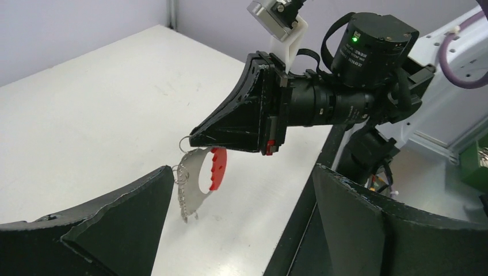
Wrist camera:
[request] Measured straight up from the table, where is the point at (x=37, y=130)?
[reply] 0 mm
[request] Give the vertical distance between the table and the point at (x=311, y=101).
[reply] 279 mm
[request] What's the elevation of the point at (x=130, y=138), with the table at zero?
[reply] 0 mm
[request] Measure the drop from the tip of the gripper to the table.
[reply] 307 mm
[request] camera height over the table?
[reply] 428 mm
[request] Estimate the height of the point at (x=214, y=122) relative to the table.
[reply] 239 mm
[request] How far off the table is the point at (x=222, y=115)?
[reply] 248 mm
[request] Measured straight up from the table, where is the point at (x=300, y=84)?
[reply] 289 mm
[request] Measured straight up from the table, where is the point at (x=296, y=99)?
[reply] 280 mm
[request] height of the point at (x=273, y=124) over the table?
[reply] 259 mm
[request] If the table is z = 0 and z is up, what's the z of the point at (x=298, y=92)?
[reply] 285 mm
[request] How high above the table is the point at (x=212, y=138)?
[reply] 219 mm
